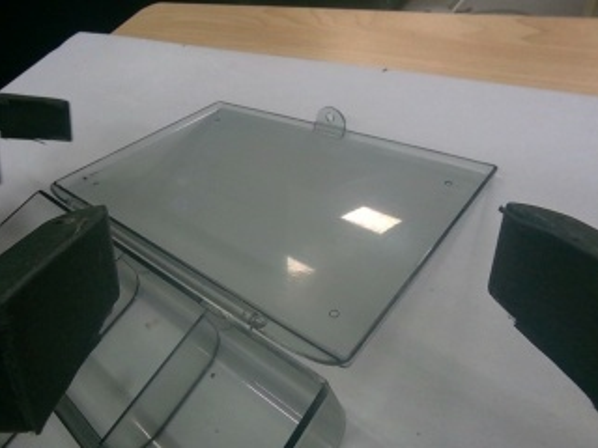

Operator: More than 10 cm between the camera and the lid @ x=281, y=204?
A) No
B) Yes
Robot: B) Yes
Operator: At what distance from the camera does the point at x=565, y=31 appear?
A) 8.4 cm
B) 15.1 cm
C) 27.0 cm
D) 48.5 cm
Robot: C) 27.0 cm
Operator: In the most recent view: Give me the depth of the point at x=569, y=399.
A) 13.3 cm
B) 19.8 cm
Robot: A) 13.3 cm
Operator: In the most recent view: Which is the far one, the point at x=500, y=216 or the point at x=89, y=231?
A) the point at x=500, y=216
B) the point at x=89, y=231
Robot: A) the point at x=500, y=216
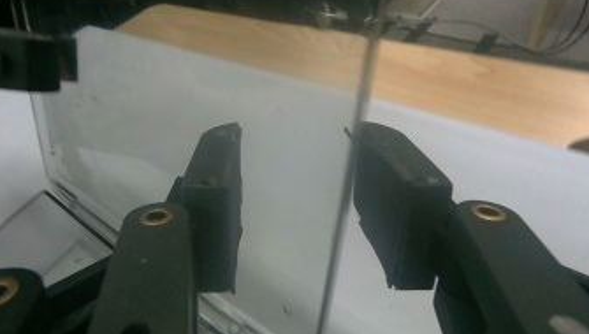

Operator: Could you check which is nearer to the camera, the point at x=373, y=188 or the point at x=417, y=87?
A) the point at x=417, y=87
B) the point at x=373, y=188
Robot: B) the point at x=373, y=188
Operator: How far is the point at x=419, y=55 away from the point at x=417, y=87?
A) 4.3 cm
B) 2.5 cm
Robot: A) 4.3 cm
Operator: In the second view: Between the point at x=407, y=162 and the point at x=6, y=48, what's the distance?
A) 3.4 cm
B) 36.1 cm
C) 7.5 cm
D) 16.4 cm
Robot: D) 16.4 cm
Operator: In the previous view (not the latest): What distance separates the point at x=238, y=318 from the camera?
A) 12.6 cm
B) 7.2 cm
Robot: A) 12.6 cm
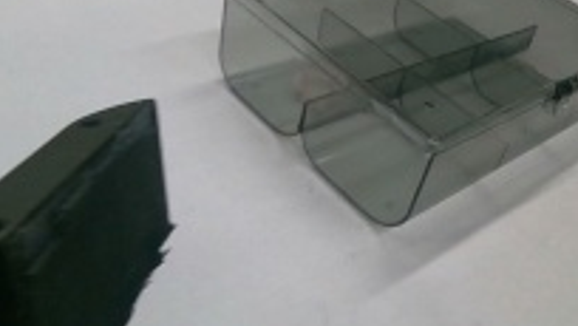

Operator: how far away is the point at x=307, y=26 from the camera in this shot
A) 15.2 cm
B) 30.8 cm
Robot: B) 30.8 cm
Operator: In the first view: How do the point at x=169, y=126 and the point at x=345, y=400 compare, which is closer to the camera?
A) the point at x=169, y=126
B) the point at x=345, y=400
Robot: B) the point at x=345, y=400
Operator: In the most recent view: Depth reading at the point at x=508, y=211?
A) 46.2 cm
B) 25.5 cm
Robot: B) 25.5 cm
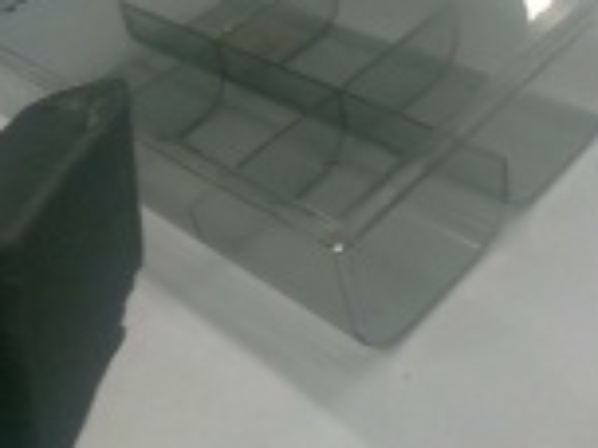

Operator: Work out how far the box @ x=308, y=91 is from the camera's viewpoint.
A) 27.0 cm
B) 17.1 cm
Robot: A) 27.0 cm
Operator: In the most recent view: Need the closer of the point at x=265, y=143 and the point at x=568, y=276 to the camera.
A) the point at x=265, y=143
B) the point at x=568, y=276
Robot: B) the point at x=568, y=276
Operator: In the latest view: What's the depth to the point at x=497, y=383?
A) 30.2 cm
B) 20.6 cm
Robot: B) 20.6 cm
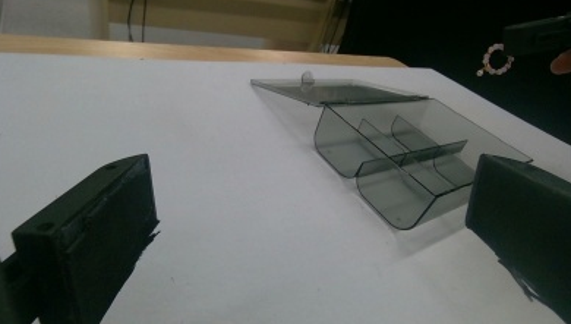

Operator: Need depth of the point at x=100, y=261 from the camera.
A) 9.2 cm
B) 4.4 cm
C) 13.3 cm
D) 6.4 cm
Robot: D) 6.4 cm
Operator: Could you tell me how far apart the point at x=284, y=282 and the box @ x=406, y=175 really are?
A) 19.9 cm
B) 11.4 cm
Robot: B) 11.4 cm
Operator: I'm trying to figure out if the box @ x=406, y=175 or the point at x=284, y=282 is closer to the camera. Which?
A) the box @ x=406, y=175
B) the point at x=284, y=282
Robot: B) the point at x=284, y=282
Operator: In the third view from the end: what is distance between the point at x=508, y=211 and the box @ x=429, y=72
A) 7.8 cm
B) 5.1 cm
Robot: A) 7.8 cm
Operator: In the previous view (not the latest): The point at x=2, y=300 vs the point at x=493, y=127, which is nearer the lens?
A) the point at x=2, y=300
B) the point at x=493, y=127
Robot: A) the point at x=2, y=300
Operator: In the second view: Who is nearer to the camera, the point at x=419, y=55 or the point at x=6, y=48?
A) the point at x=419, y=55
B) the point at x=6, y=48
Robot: B) the point at x=6, y=48
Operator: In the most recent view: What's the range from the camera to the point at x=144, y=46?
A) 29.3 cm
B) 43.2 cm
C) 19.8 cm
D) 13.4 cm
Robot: B) 43.2 cm
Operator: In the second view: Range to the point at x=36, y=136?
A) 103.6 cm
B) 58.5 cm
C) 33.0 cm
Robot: C) 33.0 cm
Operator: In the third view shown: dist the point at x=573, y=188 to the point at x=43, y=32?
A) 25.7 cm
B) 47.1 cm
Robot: A) 25.7 cm
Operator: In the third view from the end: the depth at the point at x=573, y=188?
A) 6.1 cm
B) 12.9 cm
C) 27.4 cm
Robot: C) 27.4 cm
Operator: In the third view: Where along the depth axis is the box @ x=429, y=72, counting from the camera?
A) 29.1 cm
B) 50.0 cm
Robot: A) 29.1 cm
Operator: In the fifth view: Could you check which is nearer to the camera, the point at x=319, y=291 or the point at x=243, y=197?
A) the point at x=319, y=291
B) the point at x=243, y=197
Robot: A) the point at x=319, y=291
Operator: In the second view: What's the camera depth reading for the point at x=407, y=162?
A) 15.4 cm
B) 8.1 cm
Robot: B) 8.1 cm
